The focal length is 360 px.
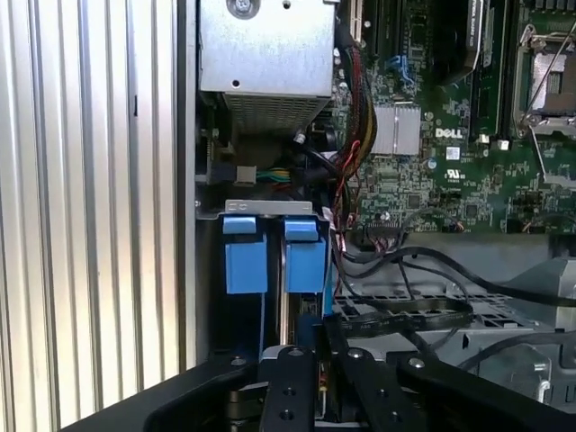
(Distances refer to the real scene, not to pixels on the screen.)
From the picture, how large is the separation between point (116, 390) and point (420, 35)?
42.5cm

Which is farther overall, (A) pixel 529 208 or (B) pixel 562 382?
(A) pixel 529 208

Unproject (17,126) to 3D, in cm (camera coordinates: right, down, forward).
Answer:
(-22.7, -8.0, 29.7)

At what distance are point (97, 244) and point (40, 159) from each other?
8.5 centimetres

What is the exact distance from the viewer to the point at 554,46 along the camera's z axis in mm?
327

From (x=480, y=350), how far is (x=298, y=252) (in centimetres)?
17.3

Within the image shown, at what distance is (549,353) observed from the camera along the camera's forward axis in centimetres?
26.9

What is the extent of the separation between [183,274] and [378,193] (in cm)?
21.2

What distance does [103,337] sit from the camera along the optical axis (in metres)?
0.322

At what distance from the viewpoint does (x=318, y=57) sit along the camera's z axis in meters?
0.167

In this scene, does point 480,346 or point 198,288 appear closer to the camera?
point 198,288

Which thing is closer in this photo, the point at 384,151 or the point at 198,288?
the point at 198,288

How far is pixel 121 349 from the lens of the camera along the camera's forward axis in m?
0.325

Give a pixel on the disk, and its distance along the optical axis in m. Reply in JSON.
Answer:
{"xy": [301, 256], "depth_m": 0.184}

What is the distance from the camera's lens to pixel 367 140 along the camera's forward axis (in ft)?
0.837

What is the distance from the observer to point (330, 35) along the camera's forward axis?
0.547ft

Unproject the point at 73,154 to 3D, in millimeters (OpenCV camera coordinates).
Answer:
(-185, -57, 305)

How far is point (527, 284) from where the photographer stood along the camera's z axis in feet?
0.955

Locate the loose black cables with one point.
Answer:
(444, 260)
